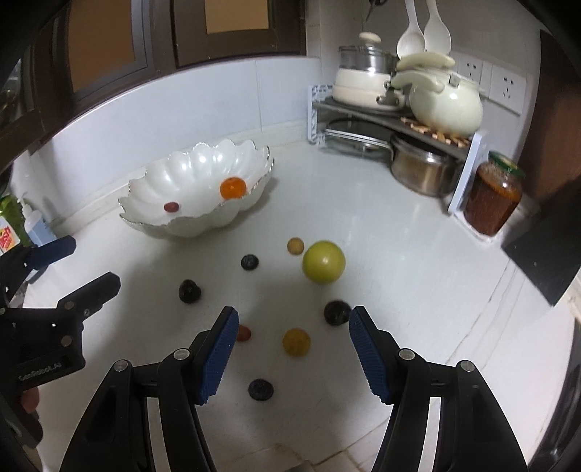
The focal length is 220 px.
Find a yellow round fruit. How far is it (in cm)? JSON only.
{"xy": [296, 341], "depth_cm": 19.5}
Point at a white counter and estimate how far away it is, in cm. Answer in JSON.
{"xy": [381, 232], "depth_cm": 31.8}
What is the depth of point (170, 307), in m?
0.239
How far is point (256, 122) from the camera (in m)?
0.494
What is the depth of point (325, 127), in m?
0.529
